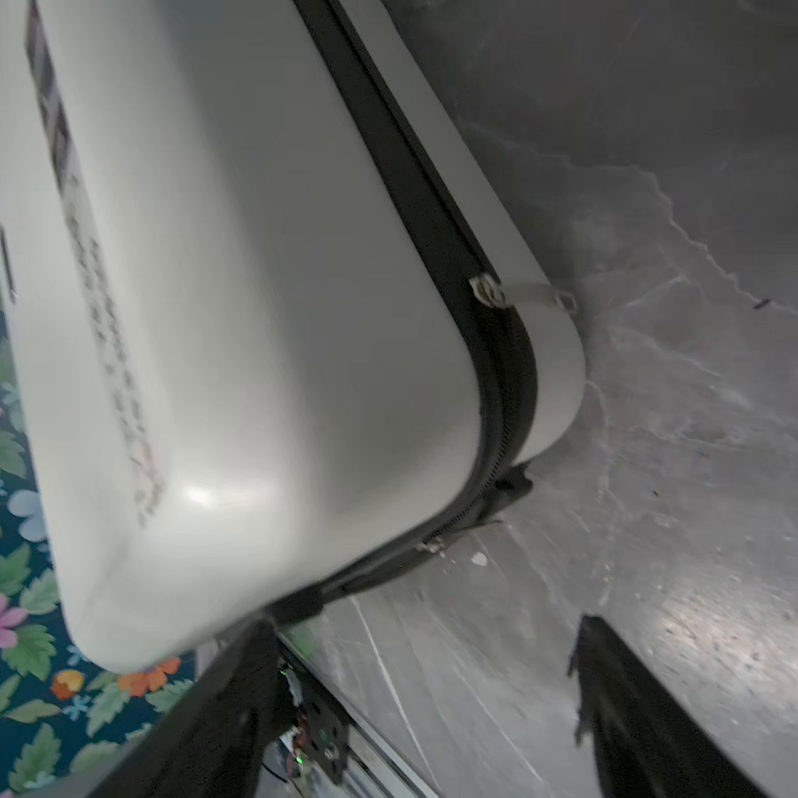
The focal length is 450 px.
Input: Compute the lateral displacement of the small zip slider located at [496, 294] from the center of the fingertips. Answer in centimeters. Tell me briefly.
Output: Probably 3.2 centimetres to the right.
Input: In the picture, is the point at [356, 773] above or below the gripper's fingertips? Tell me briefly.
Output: In the picture, the point at [356, 773] is below the gripper's fingertips.
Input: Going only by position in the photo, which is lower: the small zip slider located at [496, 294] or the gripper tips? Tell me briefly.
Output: In the photo, the gripper tips appear lower than the small zip slider located at [496, 294].
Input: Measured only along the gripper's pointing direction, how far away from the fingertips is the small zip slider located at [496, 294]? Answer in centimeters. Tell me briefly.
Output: Roughly 11.0 centimetres.
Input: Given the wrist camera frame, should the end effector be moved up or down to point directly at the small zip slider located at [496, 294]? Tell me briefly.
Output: Camera frame says up.
